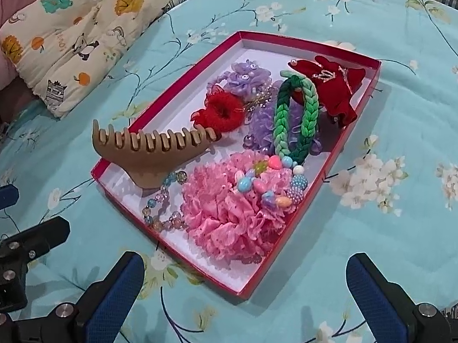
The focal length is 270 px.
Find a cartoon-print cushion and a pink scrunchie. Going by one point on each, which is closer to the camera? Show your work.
Cartoon-print cushion: at (63, 42), depth ≈ 36.0 cm
Pink scrunchie: at (229, 223), depth ≈ 18.8 cm
Comparison: 18.8 < 36.0
Answer: pink scrunchie
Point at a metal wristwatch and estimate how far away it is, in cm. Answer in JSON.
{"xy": [455, 311], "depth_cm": 13.9}
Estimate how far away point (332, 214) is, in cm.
20.8
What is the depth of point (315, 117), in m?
0.206
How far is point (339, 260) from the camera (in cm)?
18.6
